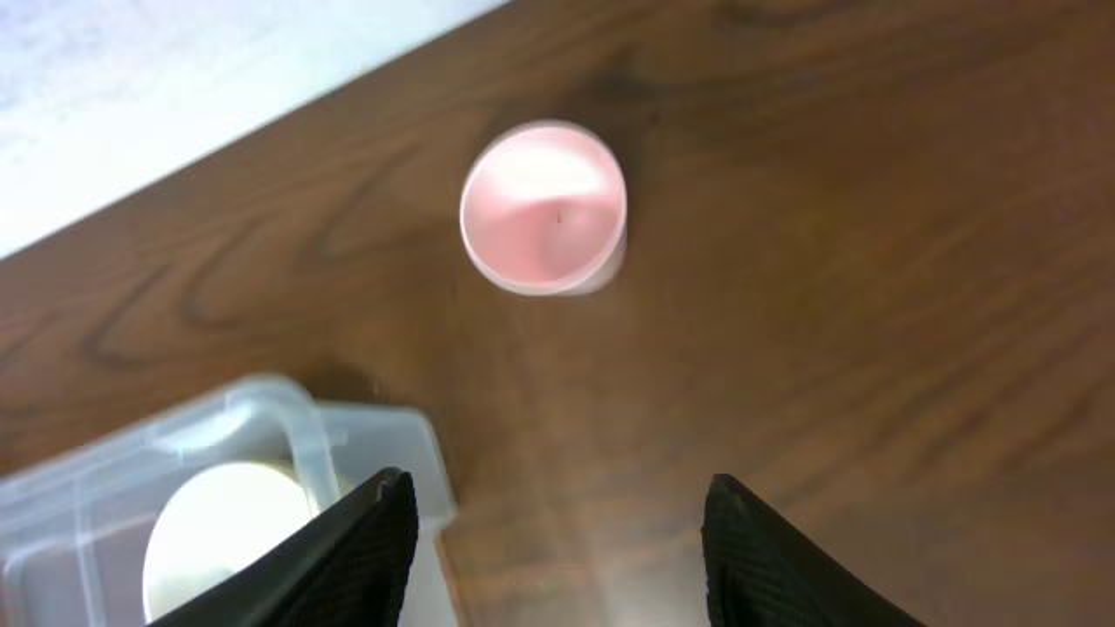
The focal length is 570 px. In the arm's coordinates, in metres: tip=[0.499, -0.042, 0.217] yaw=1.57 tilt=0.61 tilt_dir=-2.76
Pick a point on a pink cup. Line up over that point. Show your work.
Pink cup: pixel (544, 199)
Where the gripper would land: (659, 427)
Gap right in the picture ≈ -0.064 m
Gap up in the picture ≈ 0.133 m
Picture right, in the arm's axes = (cos(yaw), sin(yaw)) = (cos(1.57), sin(1.57)) = (0.001, 1.000)
Picture up, in the arm's axes = (-sin(yaw), cos(yaw)) = (-1.000, 0.001)
Move = gap right × picture right + gap up × picture up = -0.064 × (0.001, 1.000) + 0.133 × (-1.000, 0.001) = (-0.133, -0.064) m
Target = tip + move = (0.499, -0.042) + (-0.133, -0.064) = (0.366, -0.106) m
Distance to move = √((-0.133)² + (-0.064)²) = 0.148 m
Lined up before moving (within 0.02 m)? 0.148 ≥ 0.02, so no
